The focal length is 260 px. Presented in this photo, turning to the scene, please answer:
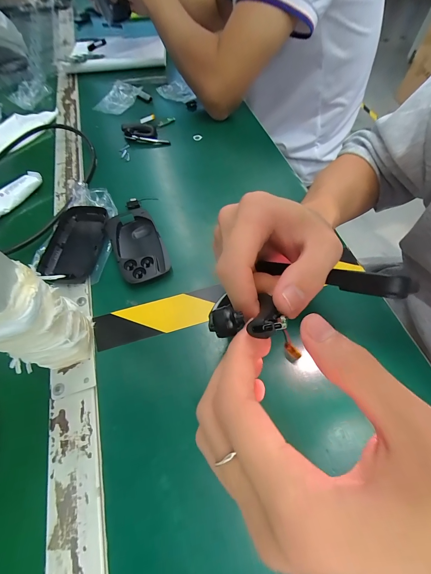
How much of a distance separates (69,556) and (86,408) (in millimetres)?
94

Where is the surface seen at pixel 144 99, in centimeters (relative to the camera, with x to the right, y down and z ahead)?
(-13.5, -35.7, 48.5)

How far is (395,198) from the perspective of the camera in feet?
1.116

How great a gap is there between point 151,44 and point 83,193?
0.534 metres

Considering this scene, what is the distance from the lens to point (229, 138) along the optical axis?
449 millimetres

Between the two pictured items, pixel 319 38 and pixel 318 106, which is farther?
pixel 318 106

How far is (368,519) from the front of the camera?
0.078 m

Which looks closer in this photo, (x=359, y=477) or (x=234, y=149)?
(x=359, y=477)

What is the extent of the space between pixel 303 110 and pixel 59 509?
2.381 ft

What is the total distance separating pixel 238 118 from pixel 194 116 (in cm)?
8.3

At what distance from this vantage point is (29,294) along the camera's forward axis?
16.9 centimetres

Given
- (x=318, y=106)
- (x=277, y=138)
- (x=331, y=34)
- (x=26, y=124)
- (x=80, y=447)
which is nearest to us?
(x=80, y=447)

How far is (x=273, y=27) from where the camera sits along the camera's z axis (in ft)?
1.173

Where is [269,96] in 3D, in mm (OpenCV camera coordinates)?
(111, -397, 531)

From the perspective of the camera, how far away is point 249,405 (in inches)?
3.99

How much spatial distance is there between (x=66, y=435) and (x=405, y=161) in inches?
16.42

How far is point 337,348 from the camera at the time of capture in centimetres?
10.6

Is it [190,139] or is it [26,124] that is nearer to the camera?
[190,139]

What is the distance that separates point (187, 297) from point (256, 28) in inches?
15.28

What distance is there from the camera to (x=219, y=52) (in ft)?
1.208

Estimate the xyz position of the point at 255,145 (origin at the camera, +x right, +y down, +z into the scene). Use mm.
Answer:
(75, -262, 474)

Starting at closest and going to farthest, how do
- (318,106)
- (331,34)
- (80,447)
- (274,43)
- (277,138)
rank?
(80,447) < (274,43) < (331,34) < (318,106) < (277,138)

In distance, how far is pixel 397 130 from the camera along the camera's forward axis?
0.285 metres
